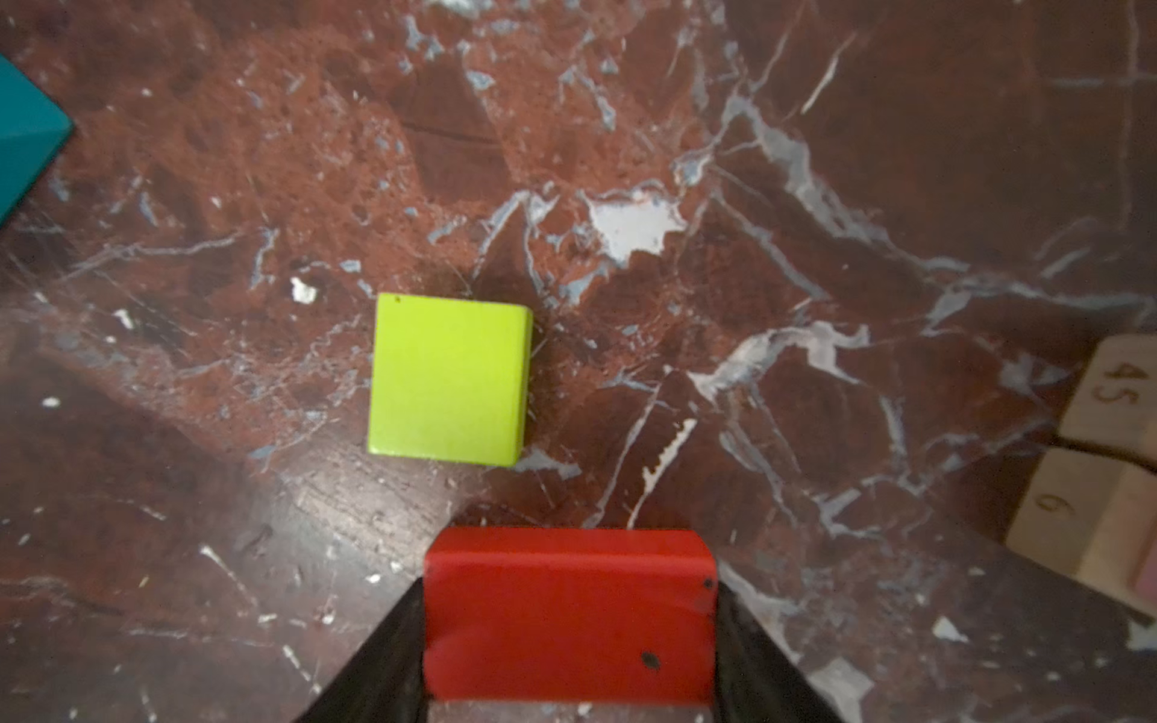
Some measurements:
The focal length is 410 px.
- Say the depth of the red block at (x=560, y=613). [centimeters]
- Around 8.4 cm.
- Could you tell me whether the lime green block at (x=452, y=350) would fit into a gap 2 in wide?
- Yes
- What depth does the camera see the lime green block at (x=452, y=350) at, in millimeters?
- The camera is 81 mm from the lime green block at (x=452, y=350).
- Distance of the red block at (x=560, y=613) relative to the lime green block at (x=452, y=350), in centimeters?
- It's about 5.5 cm.
